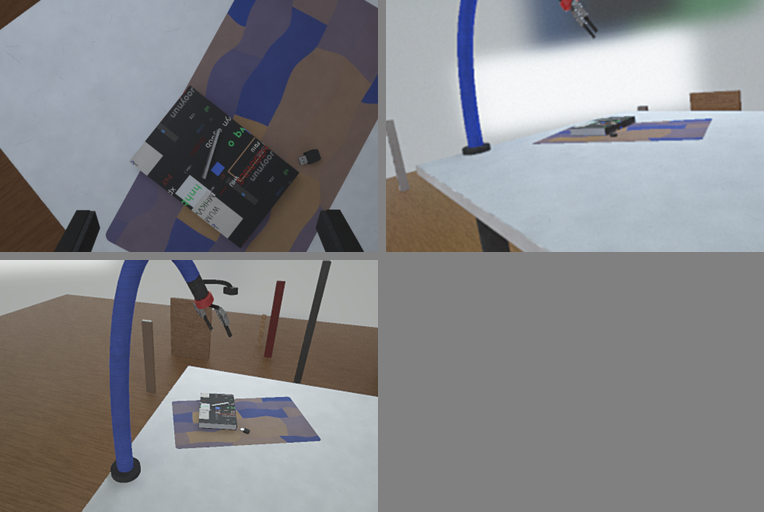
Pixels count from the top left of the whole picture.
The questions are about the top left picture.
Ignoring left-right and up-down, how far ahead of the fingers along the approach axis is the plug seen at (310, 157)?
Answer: Close to 0.274 metres.
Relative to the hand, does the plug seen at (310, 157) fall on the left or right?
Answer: Right, as far as I can tell.
